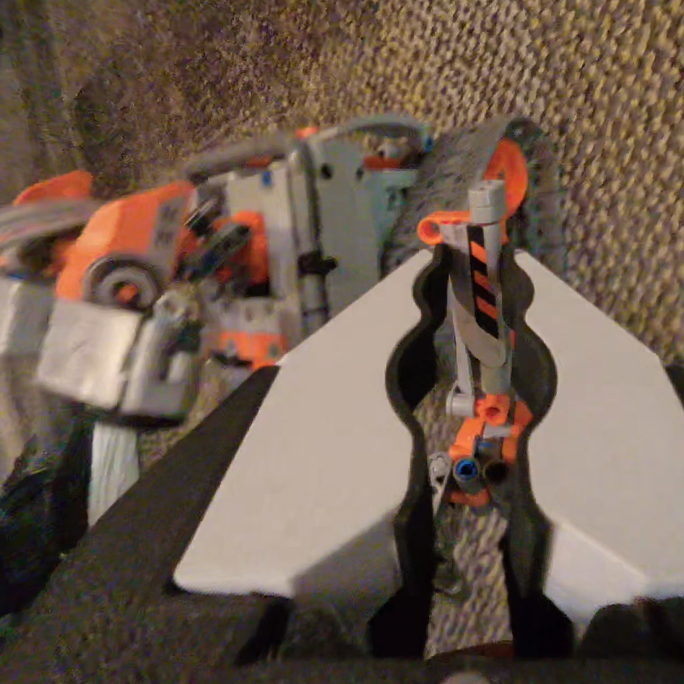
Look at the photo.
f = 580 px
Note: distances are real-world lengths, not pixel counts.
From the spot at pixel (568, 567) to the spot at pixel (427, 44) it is 29 cm.
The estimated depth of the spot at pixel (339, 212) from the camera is 21 cm.
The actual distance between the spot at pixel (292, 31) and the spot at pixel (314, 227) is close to 23 cm.
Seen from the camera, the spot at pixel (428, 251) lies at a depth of 12 cm.
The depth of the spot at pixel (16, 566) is 89 cm.
